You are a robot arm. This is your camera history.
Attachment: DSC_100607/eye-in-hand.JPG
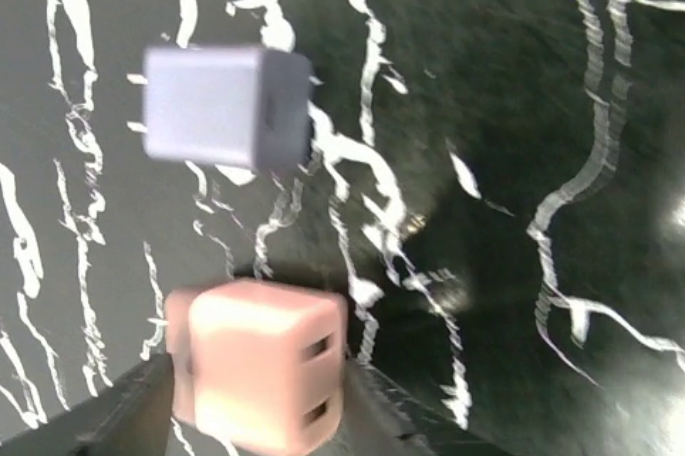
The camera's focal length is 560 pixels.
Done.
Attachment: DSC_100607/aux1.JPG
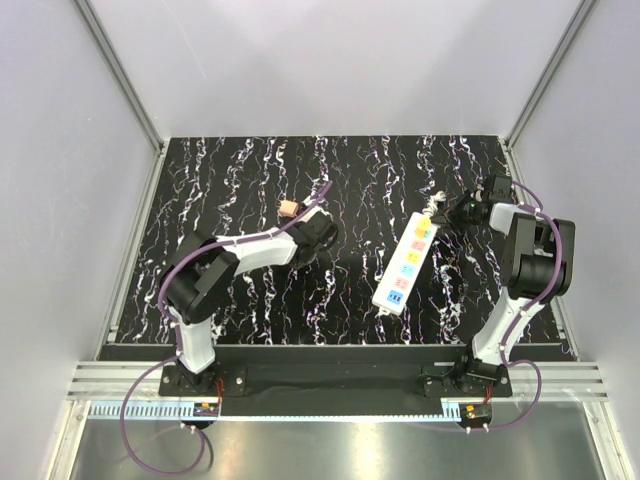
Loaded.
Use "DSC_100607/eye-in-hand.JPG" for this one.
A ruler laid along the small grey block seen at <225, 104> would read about 4.2 centimetres.
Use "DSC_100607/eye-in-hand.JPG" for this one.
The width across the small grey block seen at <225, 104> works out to 2.7 centimetres.
